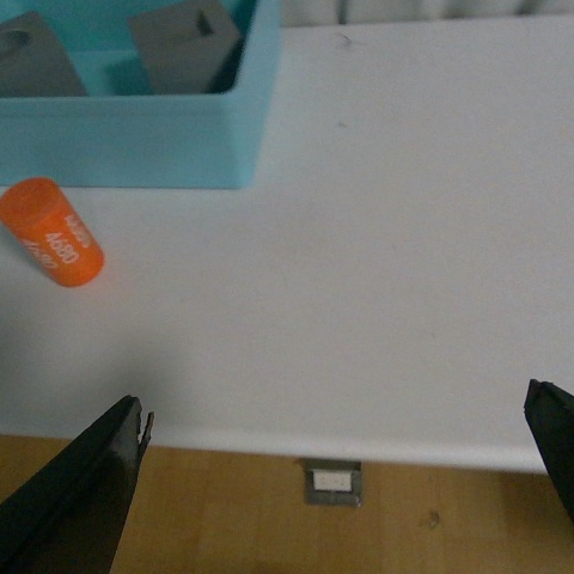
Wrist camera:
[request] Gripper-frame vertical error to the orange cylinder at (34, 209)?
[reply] The TCP, moving up or down in the gripper frame to center on the orange cylinder at (34, 209), needs to go 4.6cm down.
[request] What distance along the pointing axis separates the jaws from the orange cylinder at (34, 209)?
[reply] Projected onto the approach axis, the distance from the fingertips to the orange cylinder at (34, 209) comes to 23.8cm.
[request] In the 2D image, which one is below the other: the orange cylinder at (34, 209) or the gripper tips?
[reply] The gripper tips appear below the orange cylinder at (34, 209) in the 2D image.
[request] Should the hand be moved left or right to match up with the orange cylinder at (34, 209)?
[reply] From the hand's current position, the orange cylinder at (34, 209) is to the left.
